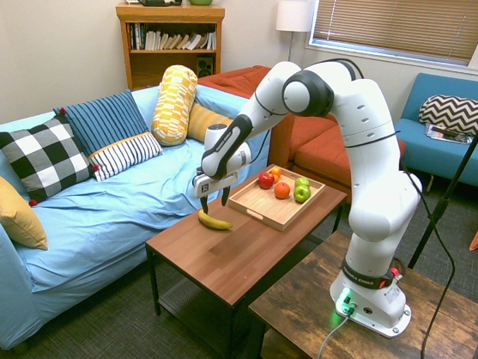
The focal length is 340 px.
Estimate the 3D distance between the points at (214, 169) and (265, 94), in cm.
28.0
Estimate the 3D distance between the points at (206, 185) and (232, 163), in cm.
18.8
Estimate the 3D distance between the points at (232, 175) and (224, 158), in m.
0.281
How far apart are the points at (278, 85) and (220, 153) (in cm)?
26.5
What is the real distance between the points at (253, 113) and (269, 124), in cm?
5.5
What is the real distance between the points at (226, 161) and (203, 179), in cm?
19.8
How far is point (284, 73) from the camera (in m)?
0.844
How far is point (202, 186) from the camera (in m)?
1.224
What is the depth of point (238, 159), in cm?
109.5
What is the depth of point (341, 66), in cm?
80.3
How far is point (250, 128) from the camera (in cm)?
94.4
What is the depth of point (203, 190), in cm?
123.8
